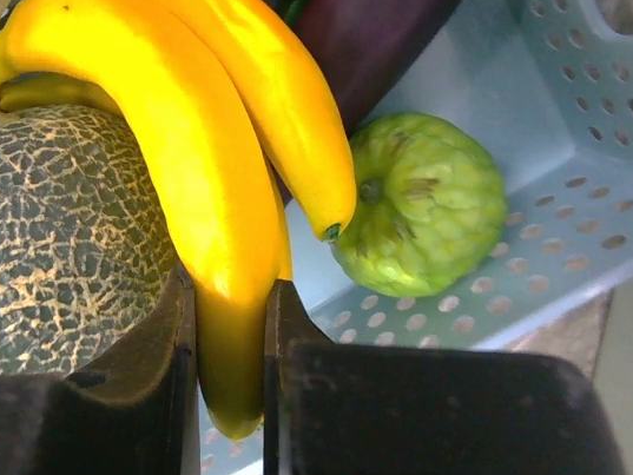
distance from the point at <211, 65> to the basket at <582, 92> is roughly 6.2 inches
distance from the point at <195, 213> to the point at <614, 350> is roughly 9.3 inches
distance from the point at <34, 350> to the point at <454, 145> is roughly 5.8 inches
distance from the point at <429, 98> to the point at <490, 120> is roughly 1.2 inches
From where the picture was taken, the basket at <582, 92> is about 8.5 inches away.
